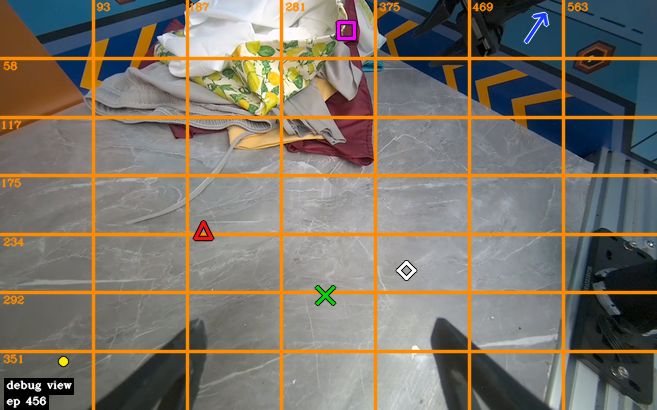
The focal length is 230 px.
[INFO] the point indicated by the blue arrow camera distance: 39.9 cm.
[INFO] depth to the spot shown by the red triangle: 28.8 cm.
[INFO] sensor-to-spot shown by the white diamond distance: 28.7 cm.
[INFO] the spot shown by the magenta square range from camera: 43.3 cm.
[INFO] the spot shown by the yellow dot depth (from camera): 21.4 cm.
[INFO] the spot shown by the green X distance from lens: 26.4 cm.
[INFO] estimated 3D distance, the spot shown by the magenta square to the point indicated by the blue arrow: 34.2 cm.
